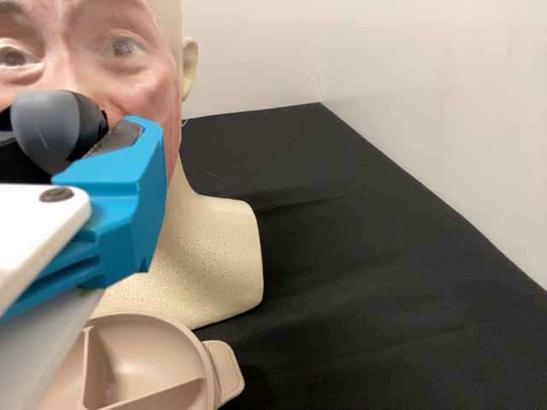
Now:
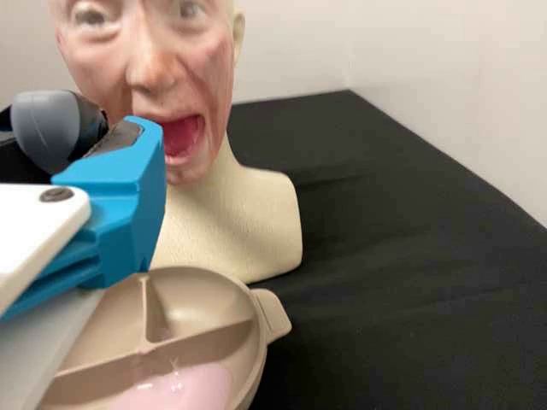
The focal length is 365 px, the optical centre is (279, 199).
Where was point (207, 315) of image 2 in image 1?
[156, 369]
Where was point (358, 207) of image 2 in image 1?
[324, 234]
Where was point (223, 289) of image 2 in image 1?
[173, 341]
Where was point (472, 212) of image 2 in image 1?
[436, 240]
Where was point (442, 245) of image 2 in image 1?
[406, 277]
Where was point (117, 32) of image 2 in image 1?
[40, 74]
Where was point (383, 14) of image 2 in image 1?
[349, 31]
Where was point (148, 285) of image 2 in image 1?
[92, 336]
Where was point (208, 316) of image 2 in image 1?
[158, 370]
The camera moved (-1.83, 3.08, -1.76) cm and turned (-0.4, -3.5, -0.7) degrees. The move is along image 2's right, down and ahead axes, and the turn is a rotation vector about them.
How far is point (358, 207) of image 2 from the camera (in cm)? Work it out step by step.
Match in image 1: (324, 234)
Lens distortion: small
Corrected for the turn = (324, 234) rotated by (0.4, 3.5, 0.7) degrees = (346, 232)
Shift in y = 232 − 207 = 25 px
Pixels from centre = 232 − 199 = 33 px
Depth = (focal length × move down − pixels from centre × move ahead) / shift = (365 × 3.08 − 33 × (-1.76)) / 25 = (1124.2 − (-58.08)) / 25 = 1182.28 / 25 = 47.3 cm
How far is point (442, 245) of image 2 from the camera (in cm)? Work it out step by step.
Match in image 1: (406, 277)
Lens distortion: small
Corrected for the turn = (406, 277) rotated by (0.4, 3.5, 0.7) degrees = (430, 278)
Shift in y = 278 − 245 = 33 px
Pixels from centre = 278 − 199 = 79 px
Depth = (focal length × move down − pixels from centre × move ahead) / shift = (365 × 3.08 − 79 × (-1.76)) / 33 = (1124.2 − (-139.04)) / 33 = 1263.24 / 33 = 38.3 cm
